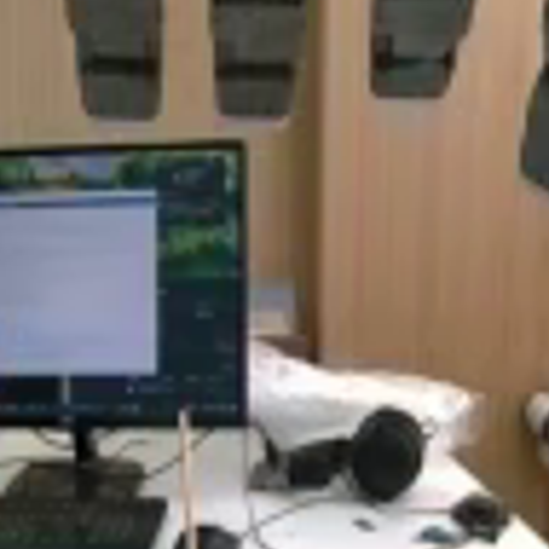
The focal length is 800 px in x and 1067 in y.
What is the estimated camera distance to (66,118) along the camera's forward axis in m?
2.933

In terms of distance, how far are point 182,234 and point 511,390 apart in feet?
6.705

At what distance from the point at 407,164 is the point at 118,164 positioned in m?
1.790

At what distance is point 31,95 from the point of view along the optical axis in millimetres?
2917

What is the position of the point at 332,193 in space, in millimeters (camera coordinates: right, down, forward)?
(197, -206, 2827)

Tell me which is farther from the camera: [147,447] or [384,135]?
[384,135]

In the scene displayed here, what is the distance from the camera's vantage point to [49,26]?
2.915 meters

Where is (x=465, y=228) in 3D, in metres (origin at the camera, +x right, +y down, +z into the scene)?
(0.674, -0.116, 2.898)

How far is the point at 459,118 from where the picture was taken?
113.63 inches

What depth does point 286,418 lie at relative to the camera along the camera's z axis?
1.262 metres

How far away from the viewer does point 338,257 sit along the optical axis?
283.5 cm

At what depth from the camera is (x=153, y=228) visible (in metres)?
1.207

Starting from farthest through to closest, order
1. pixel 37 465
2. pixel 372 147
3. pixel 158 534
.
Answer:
pixel 372 147 → pixel 37 465 → pixel 158 534

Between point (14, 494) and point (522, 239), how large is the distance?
7.335 ft

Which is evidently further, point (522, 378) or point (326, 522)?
point (522, 378)

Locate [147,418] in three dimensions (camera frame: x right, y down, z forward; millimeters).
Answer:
(-193, 166, 1185)

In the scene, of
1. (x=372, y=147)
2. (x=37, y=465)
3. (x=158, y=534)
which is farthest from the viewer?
(x=372, y=147)

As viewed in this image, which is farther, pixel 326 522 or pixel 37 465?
pixel 37 465

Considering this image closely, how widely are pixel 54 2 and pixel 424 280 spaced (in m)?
1.531

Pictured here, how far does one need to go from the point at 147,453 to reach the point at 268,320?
1405 mm

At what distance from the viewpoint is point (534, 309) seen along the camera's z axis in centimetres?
295.4

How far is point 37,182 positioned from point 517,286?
2127mm

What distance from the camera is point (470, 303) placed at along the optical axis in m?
2.910
